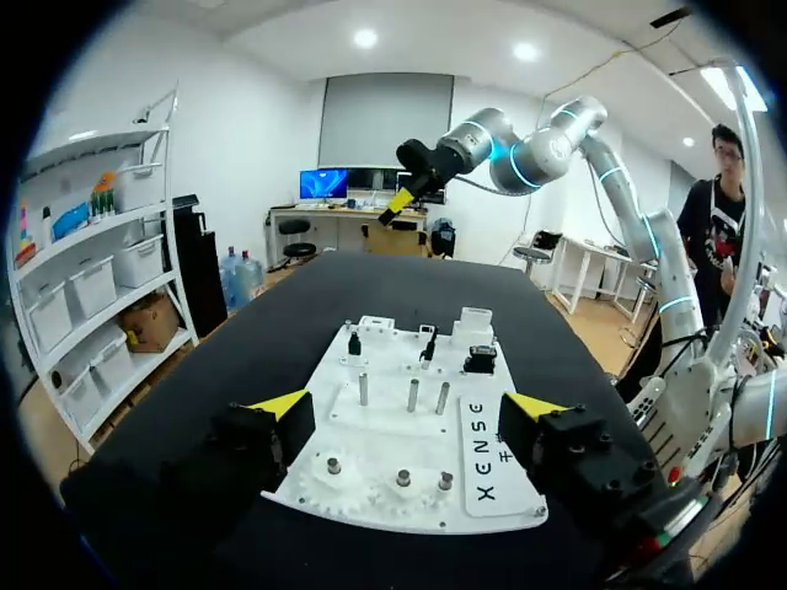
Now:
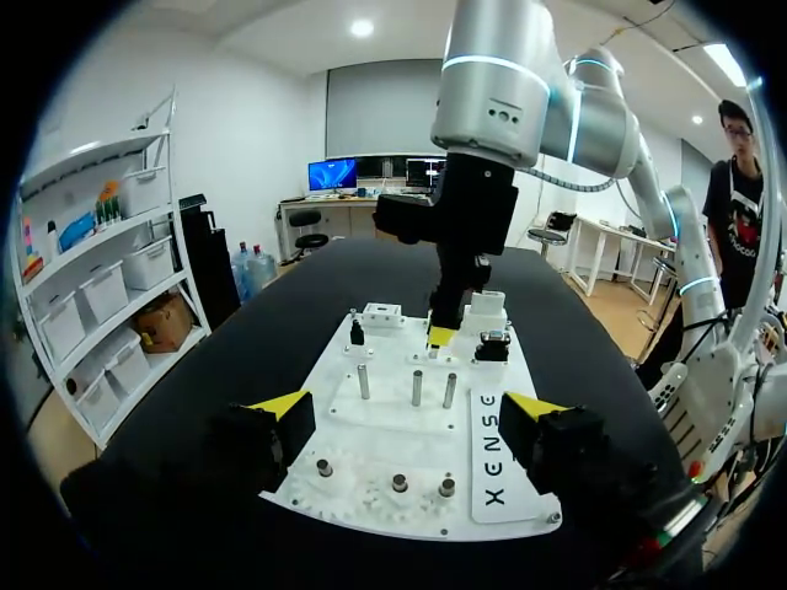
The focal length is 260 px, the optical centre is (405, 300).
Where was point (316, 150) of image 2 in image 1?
[309, 158]
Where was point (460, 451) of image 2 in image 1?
[452, 453]
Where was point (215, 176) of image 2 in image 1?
[210, 178]
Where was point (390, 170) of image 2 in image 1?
[380, 182]
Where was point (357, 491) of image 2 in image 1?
[362, 487]
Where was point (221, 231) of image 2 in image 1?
[212, 234]
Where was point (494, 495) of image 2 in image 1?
[485, 492]
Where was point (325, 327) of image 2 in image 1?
[321, 336]
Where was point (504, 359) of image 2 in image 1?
[491, 372]
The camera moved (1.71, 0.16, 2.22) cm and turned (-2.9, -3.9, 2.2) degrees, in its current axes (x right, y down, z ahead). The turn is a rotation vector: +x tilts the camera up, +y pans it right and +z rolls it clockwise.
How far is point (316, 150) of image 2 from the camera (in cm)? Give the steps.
In image 1: (309, 158)
Lens distortion: too large to triangulate
Depth ≈ 280.3 cm
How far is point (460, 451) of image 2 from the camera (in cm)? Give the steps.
In image 1: (452, 453)
Lens distortion: too large to triangulate
Depth ≈ 18.7 cm
